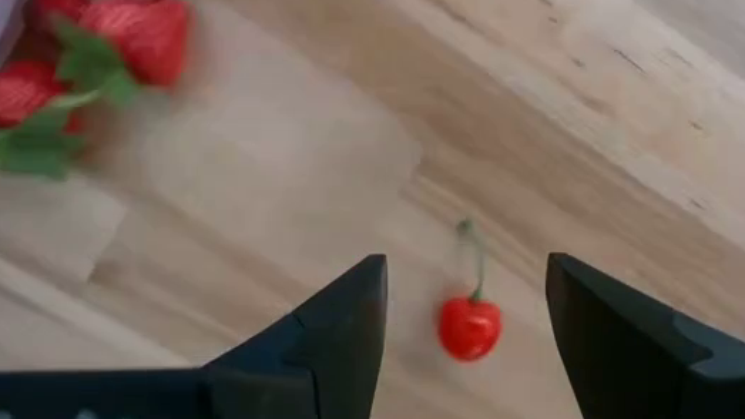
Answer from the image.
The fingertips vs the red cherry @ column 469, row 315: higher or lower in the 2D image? higher
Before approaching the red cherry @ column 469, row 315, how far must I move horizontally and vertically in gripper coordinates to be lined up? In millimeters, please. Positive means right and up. [6, -56]
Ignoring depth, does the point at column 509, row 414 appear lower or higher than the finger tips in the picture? lower
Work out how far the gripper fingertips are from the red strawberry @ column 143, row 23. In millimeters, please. 144
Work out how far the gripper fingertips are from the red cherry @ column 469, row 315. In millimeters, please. 84
